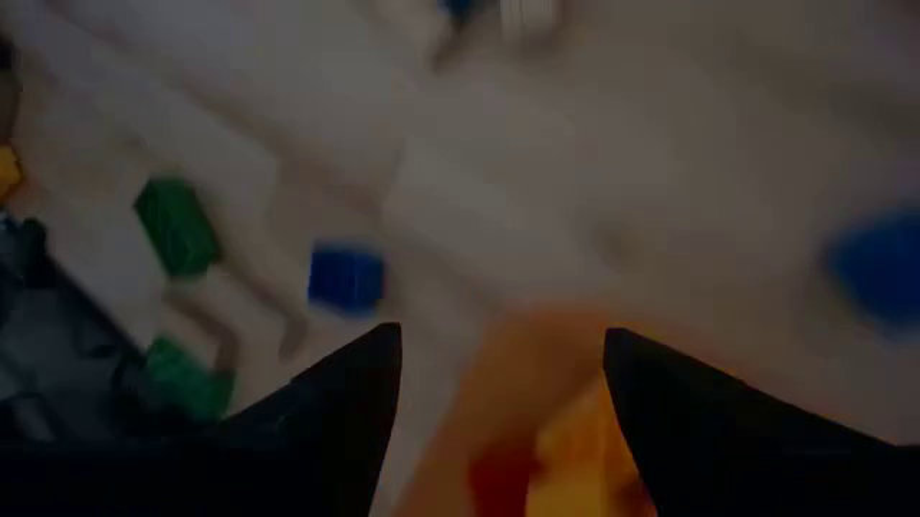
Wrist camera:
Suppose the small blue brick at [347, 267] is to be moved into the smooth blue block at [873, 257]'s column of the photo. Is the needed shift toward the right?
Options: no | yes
yes
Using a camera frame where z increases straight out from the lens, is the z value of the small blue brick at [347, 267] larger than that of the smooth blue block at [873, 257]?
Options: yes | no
yes
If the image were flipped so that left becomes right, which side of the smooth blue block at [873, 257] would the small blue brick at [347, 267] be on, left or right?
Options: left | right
right
